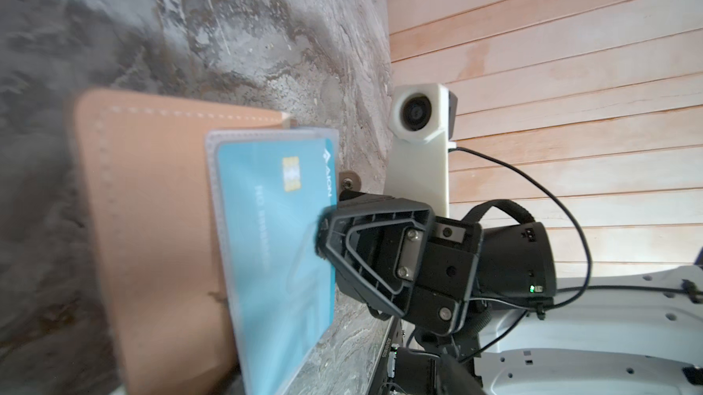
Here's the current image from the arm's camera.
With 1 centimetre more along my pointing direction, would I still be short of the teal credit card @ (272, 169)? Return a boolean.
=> True
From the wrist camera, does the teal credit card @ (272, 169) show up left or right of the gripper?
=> Left
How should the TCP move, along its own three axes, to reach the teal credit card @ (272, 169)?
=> 0.022 metres to the left, 0.063 metres up, 0.021 metres forward
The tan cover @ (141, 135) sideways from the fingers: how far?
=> 0.044 metres to the left
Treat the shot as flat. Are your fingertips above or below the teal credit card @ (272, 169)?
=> Below
